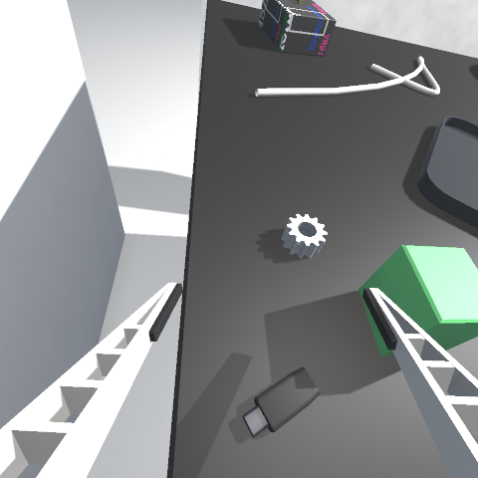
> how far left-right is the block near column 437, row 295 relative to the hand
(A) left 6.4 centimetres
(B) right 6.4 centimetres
(B) right 6.4 centimetres
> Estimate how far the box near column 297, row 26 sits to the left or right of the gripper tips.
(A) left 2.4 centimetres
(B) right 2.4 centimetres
(B) right 2.4 centimetres
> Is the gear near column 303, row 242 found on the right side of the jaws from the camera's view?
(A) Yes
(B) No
(A) Yes
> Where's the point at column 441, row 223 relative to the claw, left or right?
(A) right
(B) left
(A) right
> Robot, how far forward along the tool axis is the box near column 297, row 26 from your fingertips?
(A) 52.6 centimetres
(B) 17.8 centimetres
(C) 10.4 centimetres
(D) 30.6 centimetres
(D) 30.6 centimetres
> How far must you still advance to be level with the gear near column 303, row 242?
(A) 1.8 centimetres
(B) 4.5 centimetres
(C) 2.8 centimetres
(B) 4.5 centimetres
